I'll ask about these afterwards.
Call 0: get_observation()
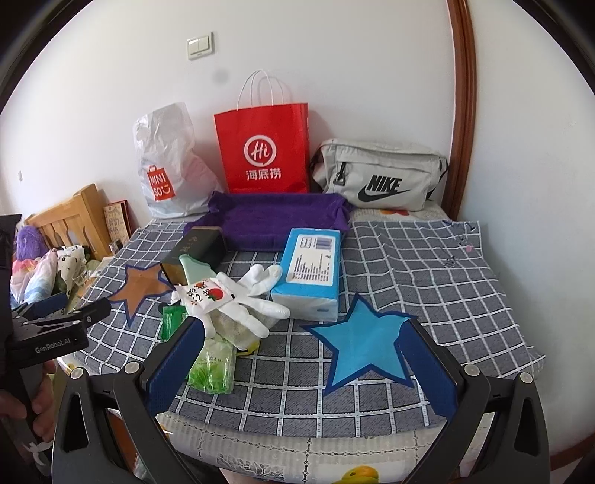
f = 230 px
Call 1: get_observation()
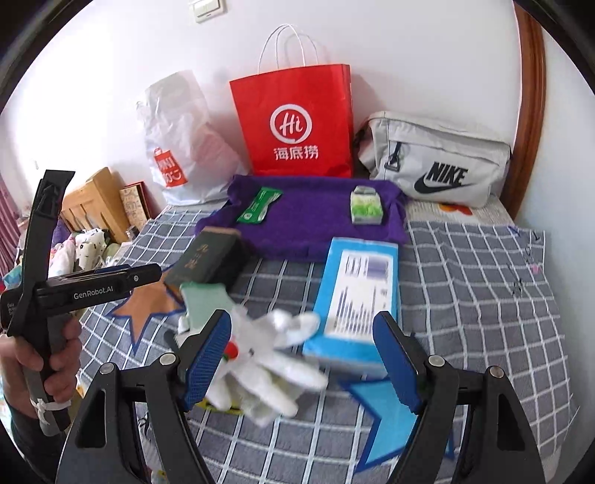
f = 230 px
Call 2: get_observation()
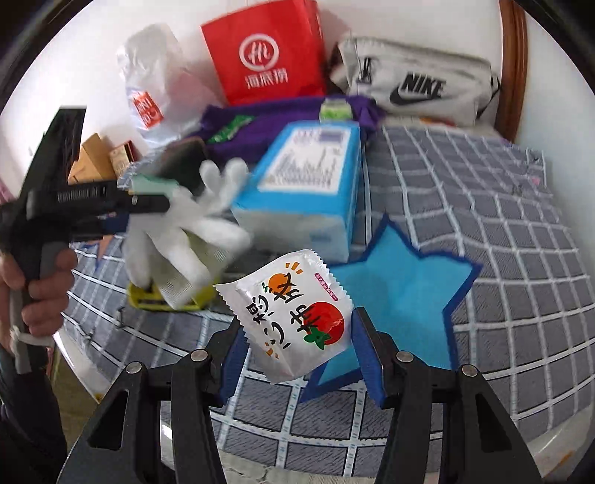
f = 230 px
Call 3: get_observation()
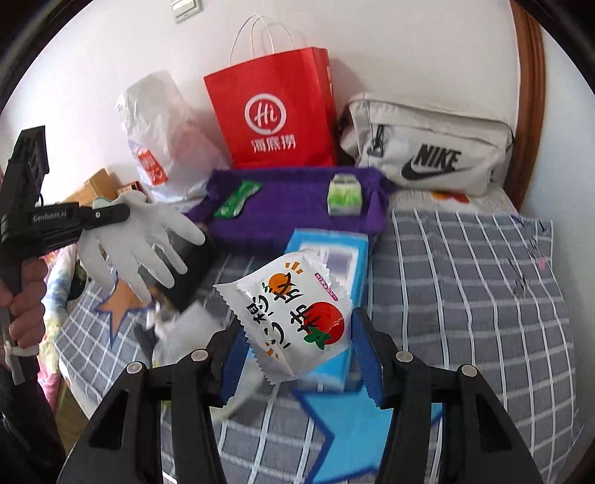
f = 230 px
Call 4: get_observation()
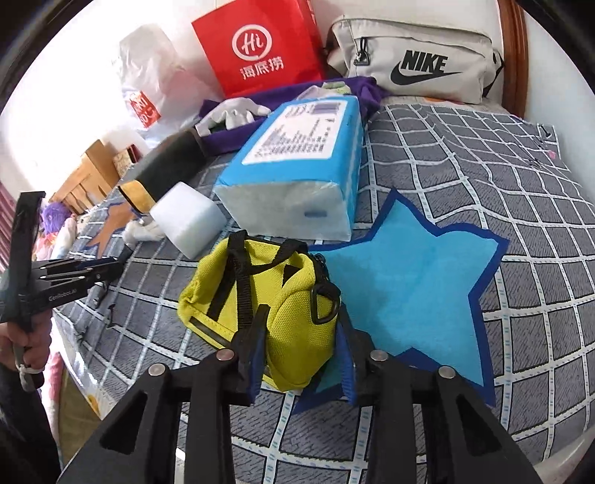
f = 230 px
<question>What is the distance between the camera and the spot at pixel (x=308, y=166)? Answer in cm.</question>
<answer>12.8 centimetres</answer>
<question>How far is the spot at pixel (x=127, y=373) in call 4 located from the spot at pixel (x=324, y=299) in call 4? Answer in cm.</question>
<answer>17.7 centimetres</answer>
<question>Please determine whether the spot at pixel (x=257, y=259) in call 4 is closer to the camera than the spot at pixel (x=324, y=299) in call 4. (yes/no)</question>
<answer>no</answer>
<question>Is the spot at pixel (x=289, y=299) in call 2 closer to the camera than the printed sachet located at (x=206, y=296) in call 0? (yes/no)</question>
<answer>yes</answer>
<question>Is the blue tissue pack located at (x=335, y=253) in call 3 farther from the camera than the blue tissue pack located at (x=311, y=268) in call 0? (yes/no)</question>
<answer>no</answer>
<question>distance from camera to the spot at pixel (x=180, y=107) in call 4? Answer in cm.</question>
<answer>37.9 centimetres</answer>
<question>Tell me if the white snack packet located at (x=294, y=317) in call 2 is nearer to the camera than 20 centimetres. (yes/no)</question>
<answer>yes</answer>
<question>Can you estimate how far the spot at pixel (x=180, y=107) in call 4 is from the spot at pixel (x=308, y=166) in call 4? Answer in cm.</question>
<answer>46.0 centimetres</answer>
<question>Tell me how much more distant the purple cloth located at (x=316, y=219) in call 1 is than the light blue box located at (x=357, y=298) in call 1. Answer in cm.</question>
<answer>18.3 centimetres</answer>
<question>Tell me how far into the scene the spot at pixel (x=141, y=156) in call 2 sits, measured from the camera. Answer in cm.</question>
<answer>71.4 centimetres</answer>
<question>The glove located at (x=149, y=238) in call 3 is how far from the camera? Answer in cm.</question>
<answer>19.9 centimetres</answer>
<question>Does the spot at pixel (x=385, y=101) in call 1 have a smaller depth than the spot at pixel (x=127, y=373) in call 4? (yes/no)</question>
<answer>no</answer>
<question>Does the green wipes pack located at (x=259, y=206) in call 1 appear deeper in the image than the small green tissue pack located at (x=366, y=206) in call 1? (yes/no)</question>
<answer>yes</answer>
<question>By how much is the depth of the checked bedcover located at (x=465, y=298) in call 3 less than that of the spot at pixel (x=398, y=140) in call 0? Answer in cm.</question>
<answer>37.7 centimetres</answer>
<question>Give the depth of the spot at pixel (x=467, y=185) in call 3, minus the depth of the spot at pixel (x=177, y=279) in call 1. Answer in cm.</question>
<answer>6.4 centimetres</answer>
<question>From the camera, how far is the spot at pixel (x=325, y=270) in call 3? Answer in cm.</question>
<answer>12.0 centimetres</answer>
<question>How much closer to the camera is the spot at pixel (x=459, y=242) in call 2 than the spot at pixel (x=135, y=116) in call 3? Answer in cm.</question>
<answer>15.0 centimetres</answer>
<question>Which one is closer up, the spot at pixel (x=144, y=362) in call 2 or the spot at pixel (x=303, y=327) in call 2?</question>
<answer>the spot at pixel (x=303, y=327) in call 2</answer>
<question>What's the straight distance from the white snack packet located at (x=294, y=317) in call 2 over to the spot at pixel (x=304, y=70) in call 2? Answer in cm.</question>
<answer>46.0 centimetres</answer>
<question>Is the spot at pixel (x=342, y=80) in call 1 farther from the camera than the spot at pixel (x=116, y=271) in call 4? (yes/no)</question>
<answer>yes</answer>
